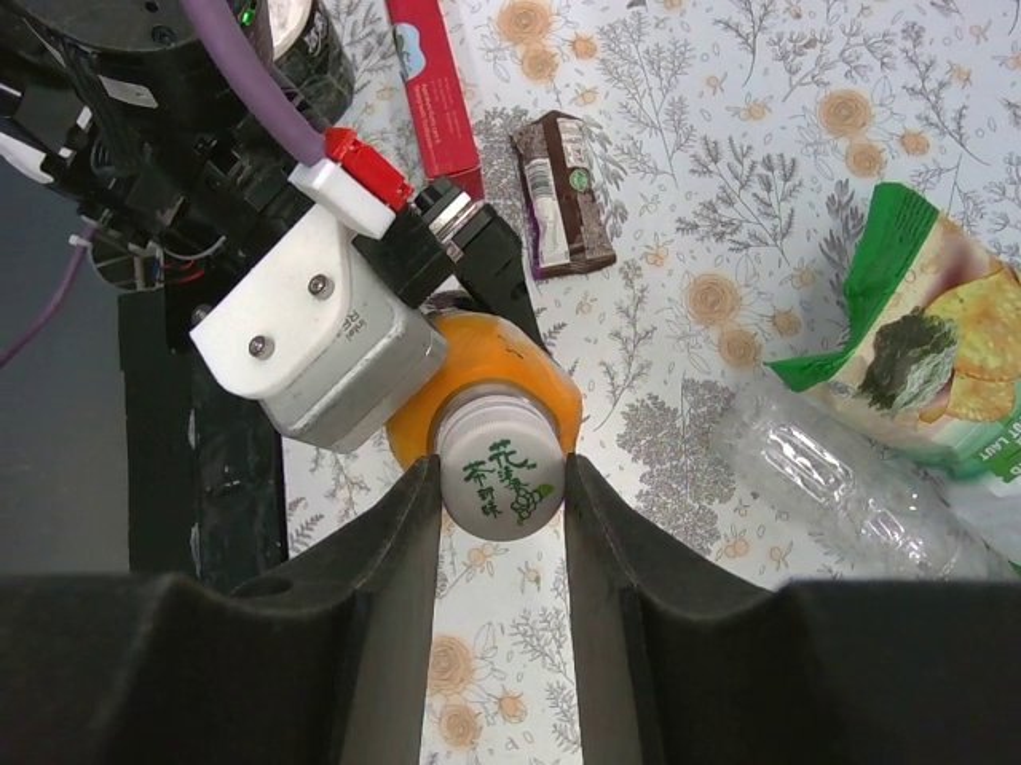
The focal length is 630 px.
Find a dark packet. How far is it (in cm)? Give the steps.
Pixel: (568, 231)
Edges: (538, 119), (577, 273)
Size in pixels = sqrt((577 - 538)^2 + (273 - 119)^2) = 159 px
True size: about 12.3 cm
Distance from the camera = focal length * true size / size in pixels = 630 * 12.3 / 159 = 48.7 cm
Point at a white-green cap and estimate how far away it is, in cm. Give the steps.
Pixel: (498, 447)
Edges: (500, 396), (500, 539)
Size in pixels = 539 - 396 = 143 px
True size: about 3.5 cm
Distance from the camera = focal length * true size / size in pixels = 630 * 3.5 / 143 = 15.4 cm
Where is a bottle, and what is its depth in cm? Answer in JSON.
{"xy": [498, 413], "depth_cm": 14.5}
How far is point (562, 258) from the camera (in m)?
0.47
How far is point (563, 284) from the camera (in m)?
0.47
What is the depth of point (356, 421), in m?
0.15
